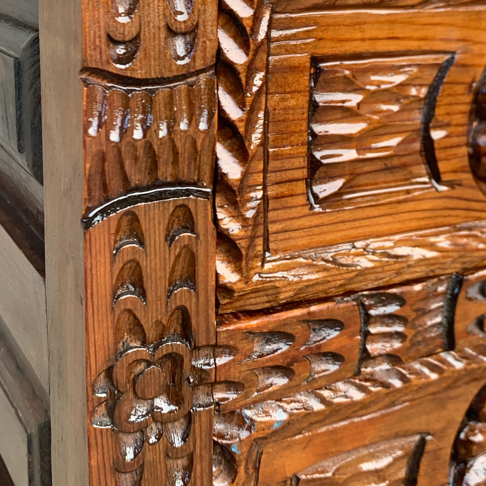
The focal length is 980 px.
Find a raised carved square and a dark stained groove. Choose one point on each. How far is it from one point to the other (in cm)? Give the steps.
Raised carved square: at (373, 128), depth ≈ 48.4 cm
Dark stained groove: at (429, 119), depth ≈ 49.6 cm
Offset in the image plane ≈ 3.0 cm
Depth offset = 49.6 - 48.4 = 1.2 cm
Distance = sqrt(offset in the image plane^2 + depth offset^2) = sqrt(3.0^2 + 1.2^2) = 3.2 cm
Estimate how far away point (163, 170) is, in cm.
43.0
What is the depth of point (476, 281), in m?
0.53
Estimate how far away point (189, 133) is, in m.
0.43
